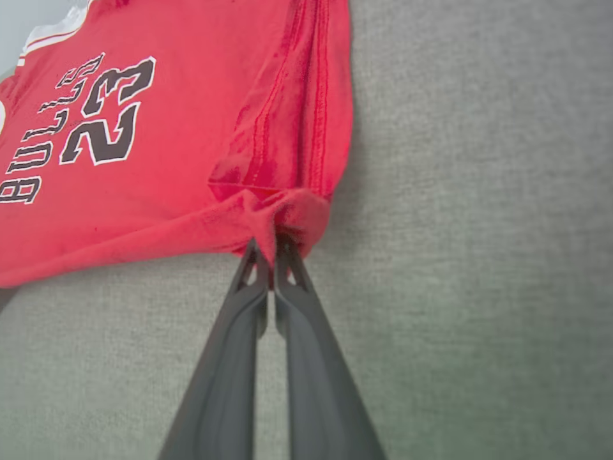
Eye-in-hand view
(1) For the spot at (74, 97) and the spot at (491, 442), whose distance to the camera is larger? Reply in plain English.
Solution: Comparing the spot at (74, 97) with the spot at (491, 442), the object at greater depth is the spot at (74, 97).
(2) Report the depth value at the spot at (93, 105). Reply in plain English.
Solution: The spot at (93, 105) appears at a camera distance of 8.8 inches.
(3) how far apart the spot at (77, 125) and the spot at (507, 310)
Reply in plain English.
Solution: The Euclidean distance from the spot at (77, 125) to the spot at (507, 310) measures 11.5 inches.
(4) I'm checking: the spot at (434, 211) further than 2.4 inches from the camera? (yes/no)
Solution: Yes
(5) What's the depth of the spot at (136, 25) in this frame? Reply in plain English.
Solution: From the viewpoint of this photo, the spot at (136, 25) is 9.5 inches away.
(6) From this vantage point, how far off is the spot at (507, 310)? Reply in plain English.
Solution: The distance from the camera to the spot at (507, 310) is 4.4 inches.
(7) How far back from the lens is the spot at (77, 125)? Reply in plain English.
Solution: The camera sees the spot at (77, 125) at a depth of 8.8 inches.
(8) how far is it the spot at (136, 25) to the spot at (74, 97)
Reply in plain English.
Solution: Measured point to point, the spot at (136, 25) and the spot at (74, 97) are 3.2 inches apart.
